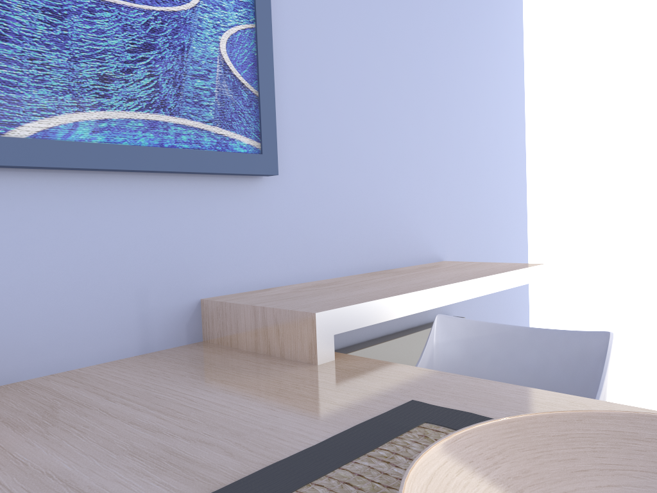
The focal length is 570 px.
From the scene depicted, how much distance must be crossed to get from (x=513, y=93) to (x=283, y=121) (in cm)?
172

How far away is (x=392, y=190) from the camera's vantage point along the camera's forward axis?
2.28 meters

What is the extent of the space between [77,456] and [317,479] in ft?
1.23

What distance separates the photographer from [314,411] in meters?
1.00

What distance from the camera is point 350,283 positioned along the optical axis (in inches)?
73.1

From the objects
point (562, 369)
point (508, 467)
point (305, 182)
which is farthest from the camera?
point (305, 182)

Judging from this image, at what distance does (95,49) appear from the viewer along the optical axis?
4.36ft

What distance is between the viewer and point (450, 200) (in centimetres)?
260

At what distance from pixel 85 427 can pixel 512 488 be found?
71cm

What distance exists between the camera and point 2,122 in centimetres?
119

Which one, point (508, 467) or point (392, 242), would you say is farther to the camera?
point (392, 242)

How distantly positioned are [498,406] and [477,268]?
1225mm

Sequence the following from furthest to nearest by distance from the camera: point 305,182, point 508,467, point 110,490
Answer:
point 305,182
point 110,490
point 508,467

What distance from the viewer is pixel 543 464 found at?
65 cm

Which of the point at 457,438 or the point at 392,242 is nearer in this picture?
the point at 457,438

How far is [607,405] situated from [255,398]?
63 cm

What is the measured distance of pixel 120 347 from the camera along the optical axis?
1.45 meters

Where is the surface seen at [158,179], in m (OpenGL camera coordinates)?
(-0.46, 0.18, -1.53)

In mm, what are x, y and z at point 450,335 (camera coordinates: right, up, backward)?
(318, -232, -1486)

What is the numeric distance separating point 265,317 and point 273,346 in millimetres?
77

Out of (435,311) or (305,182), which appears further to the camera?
(435,311)

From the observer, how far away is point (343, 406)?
102 cm

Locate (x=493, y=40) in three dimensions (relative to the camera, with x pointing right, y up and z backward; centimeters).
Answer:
(84, 104, -289)
